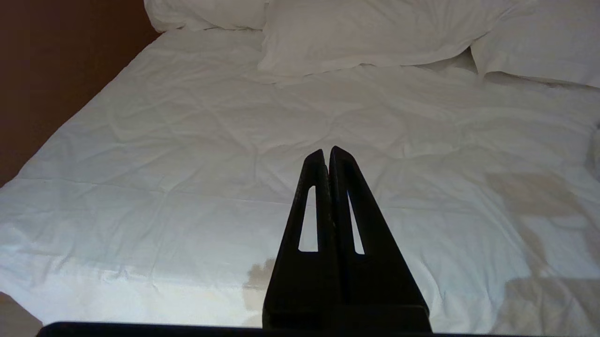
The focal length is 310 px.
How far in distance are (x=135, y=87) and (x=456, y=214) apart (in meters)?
0.87

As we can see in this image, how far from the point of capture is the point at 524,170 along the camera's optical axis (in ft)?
1.95

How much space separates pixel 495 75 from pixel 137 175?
93.6 centimetres

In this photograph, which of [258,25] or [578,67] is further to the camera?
[258,25]

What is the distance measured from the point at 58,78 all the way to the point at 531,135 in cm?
200.4

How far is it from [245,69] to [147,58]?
34.5cm

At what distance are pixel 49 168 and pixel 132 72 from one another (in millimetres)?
421

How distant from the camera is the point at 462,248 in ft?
1.57

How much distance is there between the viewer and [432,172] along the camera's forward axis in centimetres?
59.5

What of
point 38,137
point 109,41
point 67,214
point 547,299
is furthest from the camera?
point 109,41

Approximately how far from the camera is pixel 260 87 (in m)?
0.86

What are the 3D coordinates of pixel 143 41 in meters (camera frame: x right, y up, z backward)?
(-1.123, 0.937, -2.162)

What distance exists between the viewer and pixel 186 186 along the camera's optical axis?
0.59 meters

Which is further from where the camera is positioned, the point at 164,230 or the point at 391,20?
the point at 391,20

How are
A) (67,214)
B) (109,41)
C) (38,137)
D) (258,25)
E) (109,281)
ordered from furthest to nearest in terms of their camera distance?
(109,41) → (38,137) → (258,25) → (67,214) → (109,281)

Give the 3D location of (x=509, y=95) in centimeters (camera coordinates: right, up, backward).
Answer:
(52.8, 19.8, -77.4)

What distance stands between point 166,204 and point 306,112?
0.39 metres

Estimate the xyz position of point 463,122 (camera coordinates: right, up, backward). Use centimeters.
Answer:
(37.5, 11.7, -70.7)

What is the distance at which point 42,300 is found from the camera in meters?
0.56

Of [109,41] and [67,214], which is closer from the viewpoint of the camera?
[67,214]

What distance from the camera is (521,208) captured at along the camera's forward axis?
1.735 feet

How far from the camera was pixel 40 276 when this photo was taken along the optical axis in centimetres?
53.6

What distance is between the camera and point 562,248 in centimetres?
47.7
